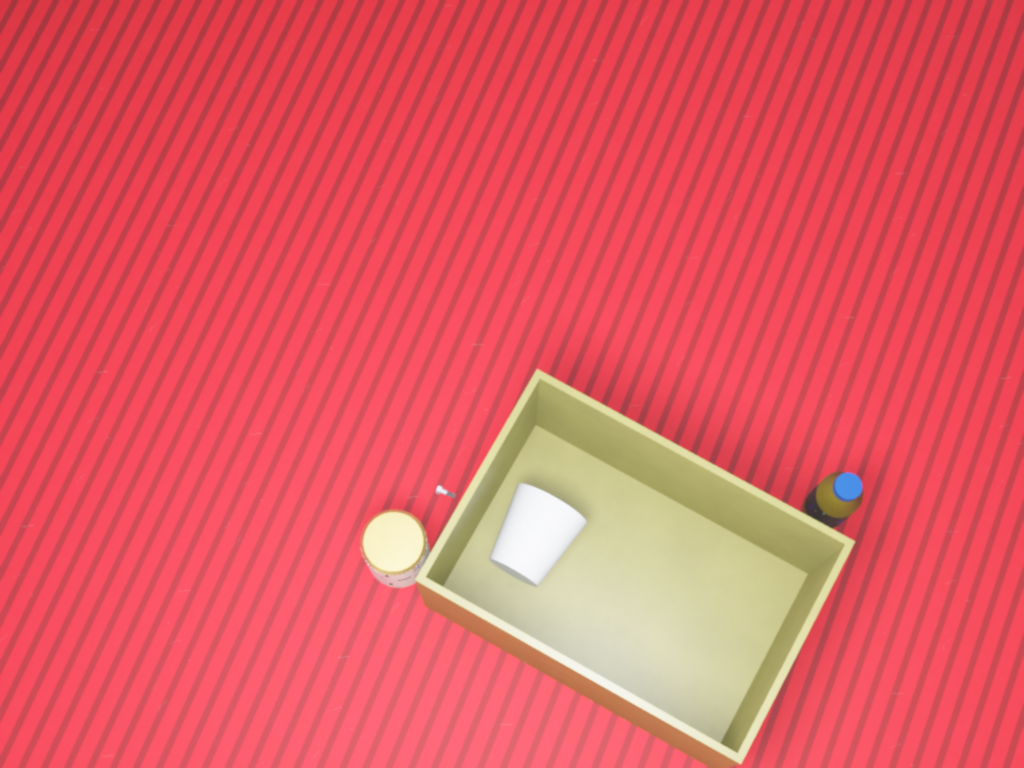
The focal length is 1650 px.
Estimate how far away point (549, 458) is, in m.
1.97
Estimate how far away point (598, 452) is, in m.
1.94
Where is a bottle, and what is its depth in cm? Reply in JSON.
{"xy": [834, 499], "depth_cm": 184.0}
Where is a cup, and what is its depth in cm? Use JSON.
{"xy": [534, 534], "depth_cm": 186.0}
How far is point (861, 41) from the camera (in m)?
2.11
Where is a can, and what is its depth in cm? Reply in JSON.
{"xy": [394, 547], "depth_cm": 183.3}
